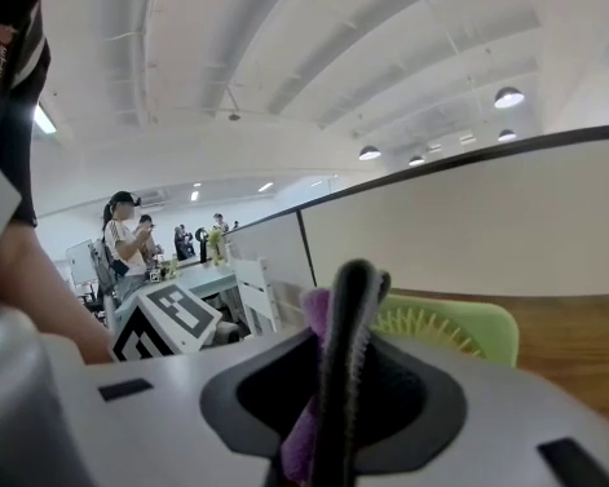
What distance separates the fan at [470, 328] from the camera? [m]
0.08 m.
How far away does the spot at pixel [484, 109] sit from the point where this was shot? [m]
2.88 m.
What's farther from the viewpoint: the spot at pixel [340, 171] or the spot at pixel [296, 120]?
The spot at pixel [340, 171].
